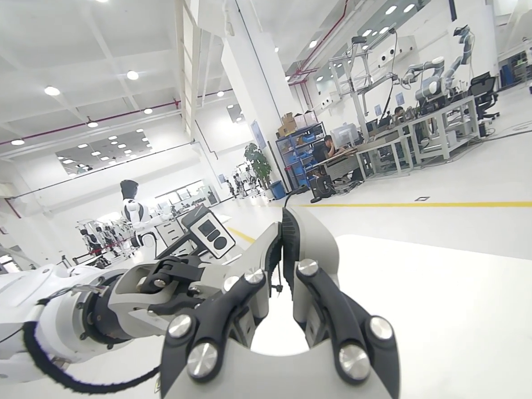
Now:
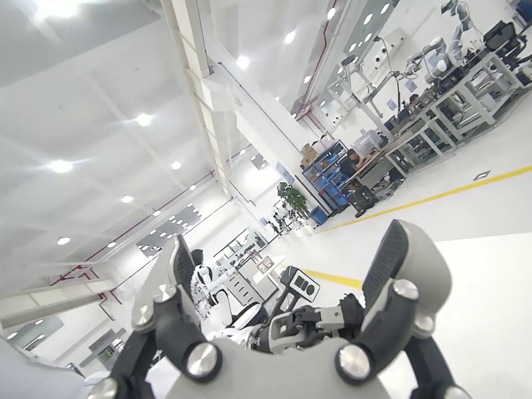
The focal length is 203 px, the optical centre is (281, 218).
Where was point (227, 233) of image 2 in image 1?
[178, 177]
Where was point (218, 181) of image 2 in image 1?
[182, 116]
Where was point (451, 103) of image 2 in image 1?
[424, 127]
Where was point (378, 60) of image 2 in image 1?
[383, 58]
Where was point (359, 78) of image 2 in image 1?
[362, 66]
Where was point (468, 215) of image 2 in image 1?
[399, 227]
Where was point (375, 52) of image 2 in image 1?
[385, 47]
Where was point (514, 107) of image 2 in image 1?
[466, 152]
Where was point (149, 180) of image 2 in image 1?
[89, 78]
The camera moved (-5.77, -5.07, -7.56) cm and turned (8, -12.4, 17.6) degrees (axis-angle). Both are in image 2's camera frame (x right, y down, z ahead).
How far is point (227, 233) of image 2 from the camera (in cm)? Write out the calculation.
Match in image 1: (178, 177)
Lens distortion: small
With the camera's turn undone = (178, 177) rotated by (-8, 12.4, -17.6) degrees = (226, 231)
Shift in y = 231 - 233 = -2 px, too small to triangulate
Estimated depth ≈ 746.6 cm
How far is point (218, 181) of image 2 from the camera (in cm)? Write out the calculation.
Match in image 1: (182, 116)
Lens distortion: small
With the camera's turn undone = (182, 116) rotated by (-8, 12.4, -17.6) degrees = (216, 179)
Shift in x = 216 - 218 = -2 px, too small to triangulate
Estimated depth ≈ 776.9 cm
